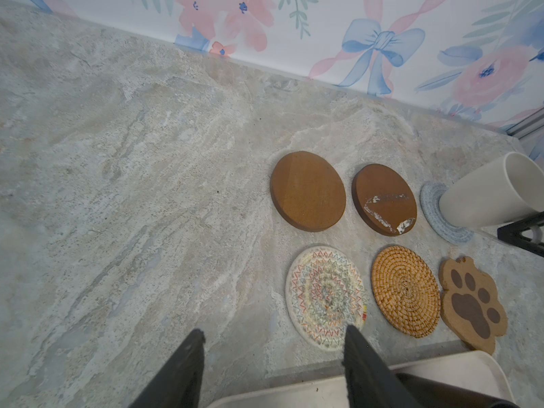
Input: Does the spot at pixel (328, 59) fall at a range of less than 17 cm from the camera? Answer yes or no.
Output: No
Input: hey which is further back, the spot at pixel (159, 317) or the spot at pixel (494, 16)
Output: The spot at pixel (494, 16)
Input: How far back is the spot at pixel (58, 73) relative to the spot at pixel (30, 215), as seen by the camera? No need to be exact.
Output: 6 cm
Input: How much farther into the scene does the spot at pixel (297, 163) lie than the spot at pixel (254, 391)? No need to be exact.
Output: 11 cm
